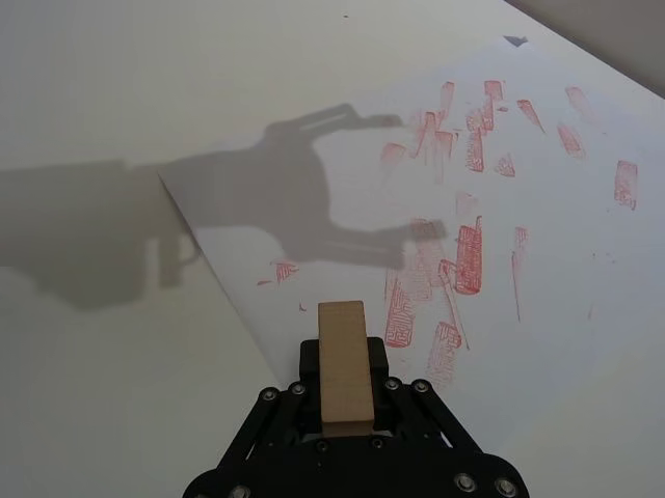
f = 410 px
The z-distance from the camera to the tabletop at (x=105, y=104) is 0.25 meters.
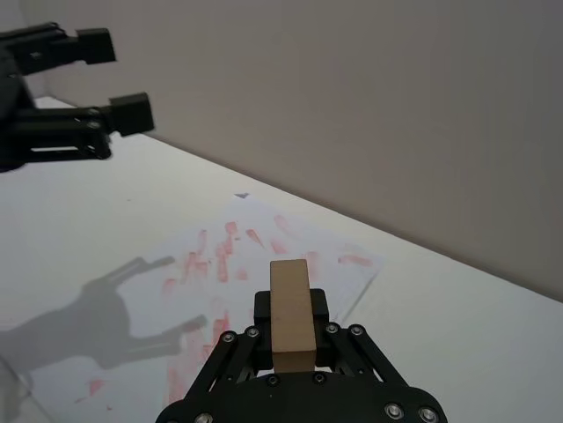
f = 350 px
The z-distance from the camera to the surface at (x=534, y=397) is 0.27 meters.
